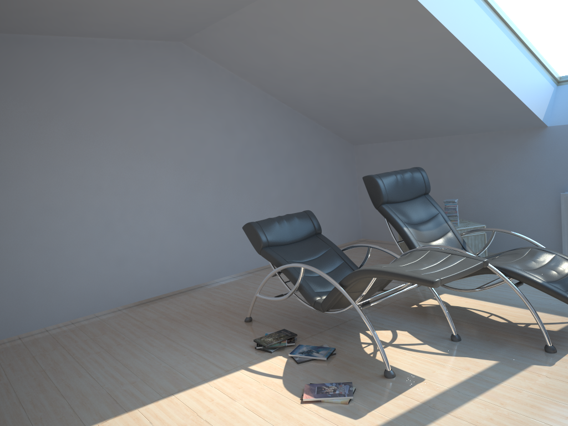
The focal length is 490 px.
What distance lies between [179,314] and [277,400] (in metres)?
2.22

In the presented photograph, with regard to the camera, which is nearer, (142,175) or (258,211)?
(142,175)

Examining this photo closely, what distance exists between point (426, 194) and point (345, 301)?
162cm

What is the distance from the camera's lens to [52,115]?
16.3 feet

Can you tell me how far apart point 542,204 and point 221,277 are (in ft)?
12.6

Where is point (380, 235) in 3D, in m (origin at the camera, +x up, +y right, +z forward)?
(-0.34, 1.46, 7.45)

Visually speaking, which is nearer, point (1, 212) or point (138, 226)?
point (1, 212)

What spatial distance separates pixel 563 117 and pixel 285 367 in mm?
3955

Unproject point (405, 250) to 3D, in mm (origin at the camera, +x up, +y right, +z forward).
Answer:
(-455, 1457, 5887)

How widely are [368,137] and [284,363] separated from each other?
14.0 feet

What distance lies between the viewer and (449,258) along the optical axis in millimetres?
3414

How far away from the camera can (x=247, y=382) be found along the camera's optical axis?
11.2 ft

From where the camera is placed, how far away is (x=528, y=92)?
4989 mm

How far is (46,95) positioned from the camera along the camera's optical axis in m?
4.93

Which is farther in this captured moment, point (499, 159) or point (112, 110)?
point (499, 159)

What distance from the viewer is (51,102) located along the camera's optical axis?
16.3 feet

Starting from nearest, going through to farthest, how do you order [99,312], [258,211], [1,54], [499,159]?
[1,54] → [99,312] → [499,159] → [258,211]

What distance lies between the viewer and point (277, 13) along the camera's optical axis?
4622 millimetres

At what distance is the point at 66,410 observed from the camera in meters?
3.30

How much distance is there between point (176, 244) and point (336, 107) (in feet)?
8.75

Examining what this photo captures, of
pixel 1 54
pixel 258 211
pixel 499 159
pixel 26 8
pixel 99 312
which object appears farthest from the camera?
pixel 258 211

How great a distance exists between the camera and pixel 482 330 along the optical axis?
3862mm

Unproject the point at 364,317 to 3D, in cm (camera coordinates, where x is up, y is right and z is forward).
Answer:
(-71, 55, 337)
